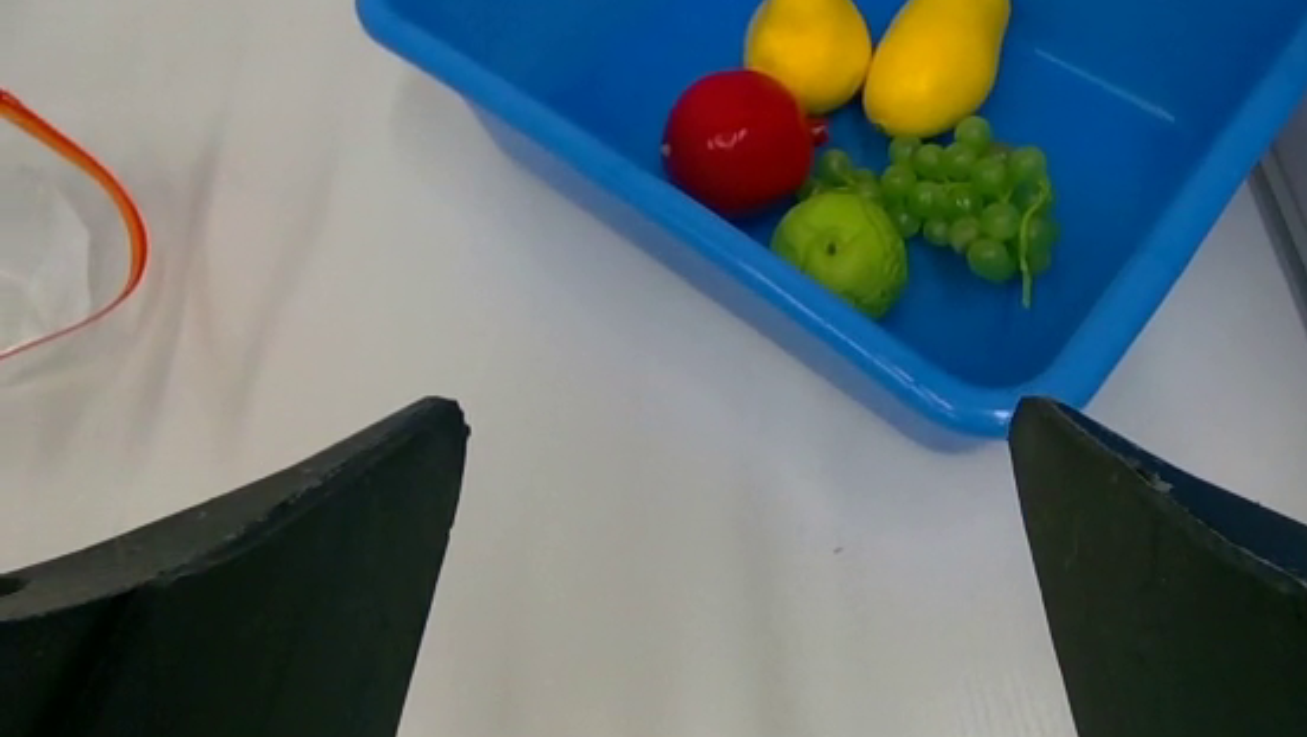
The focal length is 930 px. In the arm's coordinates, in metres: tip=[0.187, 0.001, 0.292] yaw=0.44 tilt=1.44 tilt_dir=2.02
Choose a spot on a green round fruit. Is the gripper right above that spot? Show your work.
Green round fruit: at (844, 247)
Going straight down, the gripper lands at: (795, 697)
Offset right in the image: about 0.029 m
Offset up in the image: about 0.176 m
Image right, in the arm's axes = (cos(yaw), sin(yaw)) = (cos(0.44), sin(0.44)) = (0.905, 0.426)
Image up, in the arm's axes = (-sin(yaw), cos(yaw)) = (-0.426, 0.905)
Move = offset right * image right + offset up * image up = 0.029 * (0.905, 0.426) + 0.176 * (-0.426, 0.905) = (-0.049, 0.172) m
New position = tip + move = (0.187, 0.001) + (-0.049, 0.172) = (0.138, 0.173) m
Length of the move = sqrt((-0.049)^2 + 0.172^2) = 0.179 m
Lined up (within 0.02 m)? 0.179 >= 0.02, so no
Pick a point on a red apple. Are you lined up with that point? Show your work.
Red apple: at (739, 138)
Going straight down, the gripper lands at: (795, 697)
Offset right in the image: about -0.018 m
Offset up in the image: about 0.239 m
Image right, in the arm's axes = (cos(yaw), sin(yaw)) = (cos(0.44), sin(0.44)) = (0.905, 0.426)
Image up, in the arm's axes = (-sin(yaw), cos(yaw)) = (-0.426, 0.905)
Move = offset right * image right + offset up * image up = -0.018 * (0.905, 0.426) + 0.239 * (-0.426, 0.905) = (-0.118, 0.209) m
New position = tip + move = (0.187, 0.001) + (-0.118, 0.209) = (0.069, 0.210) m
Length of the move = sqrt((-0.118)^2 + 0.209^2) = 0.240 m
Lined up (within 0.02 m)? 0.240 >= 0.02, so no
